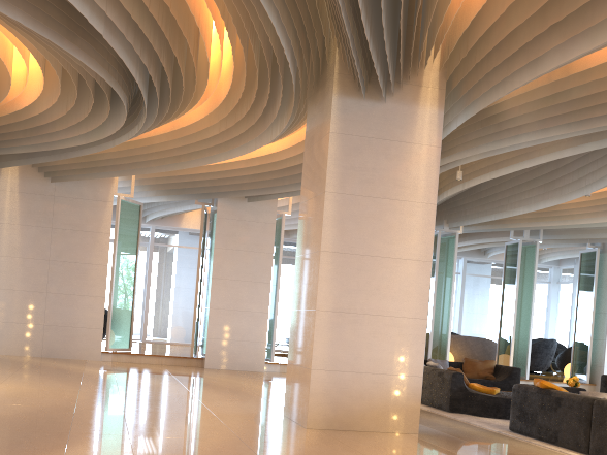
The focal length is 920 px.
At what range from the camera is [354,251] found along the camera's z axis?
383 inches

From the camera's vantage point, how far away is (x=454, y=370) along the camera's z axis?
42.2 feet

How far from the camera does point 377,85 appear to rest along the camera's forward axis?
9.92m

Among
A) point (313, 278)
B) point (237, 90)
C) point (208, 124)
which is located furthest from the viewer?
point (208, 124)

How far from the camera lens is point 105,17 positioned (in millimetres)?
8476

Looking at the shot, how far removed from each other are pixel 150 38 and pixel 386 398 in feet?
14.3

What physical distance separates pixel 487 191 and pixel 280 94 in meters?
7.94

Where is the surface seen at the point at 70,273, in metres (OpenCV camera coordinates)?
(-4.68, 0.95, 18.65)

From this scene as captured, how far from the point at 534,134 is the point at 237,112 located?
4020 millimetres

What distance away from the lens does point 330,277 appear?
9.64m

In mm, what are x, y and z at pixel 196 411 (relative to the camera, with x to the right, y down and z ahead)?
(-1227, 2104, 10390)

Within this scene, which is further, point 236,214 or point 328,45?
point 236,214

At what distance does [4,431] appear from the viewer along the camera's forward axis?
7.64m

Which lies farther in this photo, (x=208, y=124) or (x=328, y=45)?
(x=208, y=124)

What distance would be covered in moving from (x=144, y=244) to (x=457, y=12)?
724 inches

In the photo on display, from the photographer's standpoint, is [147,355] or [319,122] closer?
[319,122]

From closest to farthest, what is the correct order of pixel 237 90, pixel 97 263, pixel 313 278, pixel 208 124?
pixel 313 278 → pixel 237 90 → pixel 208 124 → pixel 97 263

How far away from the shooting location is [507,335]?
68.9 ft

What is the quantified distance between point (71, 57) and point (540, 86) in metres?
4.99

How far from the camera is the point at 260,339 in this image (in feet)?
62.6

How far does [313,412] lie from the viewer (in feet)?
31.1

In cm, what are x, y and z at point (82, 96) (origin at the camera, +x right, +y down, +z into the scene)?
(-308, -180, 1316)

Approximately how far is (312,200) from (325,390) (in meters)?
2.14
